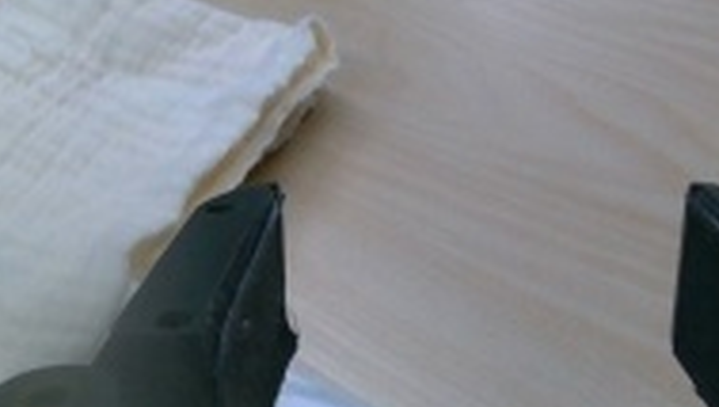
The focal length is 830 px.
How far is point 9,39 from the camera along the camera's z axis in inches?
10.59

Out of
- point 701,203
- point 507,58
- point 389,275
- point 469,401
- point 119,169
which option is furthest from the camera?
point 507,58

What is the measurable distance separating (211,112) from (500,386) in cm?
11.3

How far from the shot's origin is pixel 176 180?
22.7 cm

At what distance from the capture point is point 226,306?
7.5cm

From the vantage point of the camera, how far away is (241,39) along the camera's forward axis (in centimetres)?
26.0

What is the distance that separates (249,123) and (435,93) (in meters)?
0.061

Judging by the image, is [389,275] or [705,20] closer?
[389,275]

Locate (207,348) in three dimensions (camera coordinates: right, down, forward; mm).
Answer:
(-12, 12, 70)

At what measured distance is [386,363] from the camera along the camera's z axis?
197 mm

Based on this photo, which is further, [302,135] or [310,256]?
[302,135]

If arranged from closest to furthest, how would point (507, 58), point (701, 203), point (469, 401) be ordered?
point (701, 203), point (469, 401), point (507, 58)

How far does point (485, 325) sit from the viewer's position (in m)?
0.199

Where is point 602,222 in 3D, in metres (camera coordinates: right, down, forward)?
(0.064, 0.005, 0.212)

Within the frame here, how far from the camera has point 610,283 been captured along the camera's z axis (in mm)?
199

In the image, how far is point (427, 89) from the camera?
25.8 cm

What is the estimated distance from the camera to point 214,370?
7.0 cm

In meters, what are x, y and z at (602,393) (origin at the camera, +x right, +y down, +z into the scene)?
(0.054, 0.042, 0.181)

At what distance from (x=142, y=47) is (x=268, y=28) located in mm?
39

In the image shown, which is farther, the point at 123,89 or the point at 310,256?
the point at 123,89

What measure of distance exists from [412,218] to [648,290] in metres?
0.065

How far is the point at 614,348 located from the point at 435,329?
4.2 centimetres
